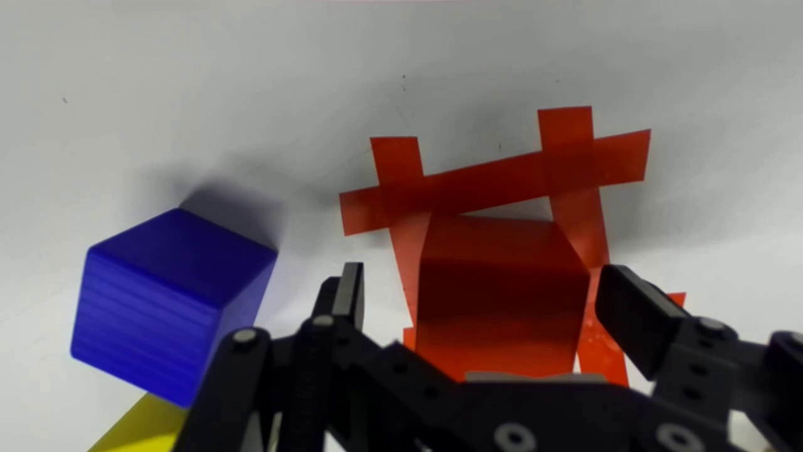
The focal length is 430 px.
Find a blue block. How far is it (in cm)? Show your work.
Pixel: (177, 275)
Opposite edges: (128, 381), (201, 218)
Size in the image = √((201 - 128)² + (381 - 218)²) = 179 px
True size ≈ 6.8 cm
Depth = focal length · true size / size in the image = 430 · 6.8 / 179 = 16.3 cm
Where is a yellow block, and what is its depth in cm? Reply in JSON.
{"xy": [146, 429], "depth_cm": 17.7}
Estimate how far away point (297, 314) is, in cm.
20.0
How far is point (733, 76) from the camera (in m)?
0.145
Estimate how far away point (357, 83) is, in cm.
16.3
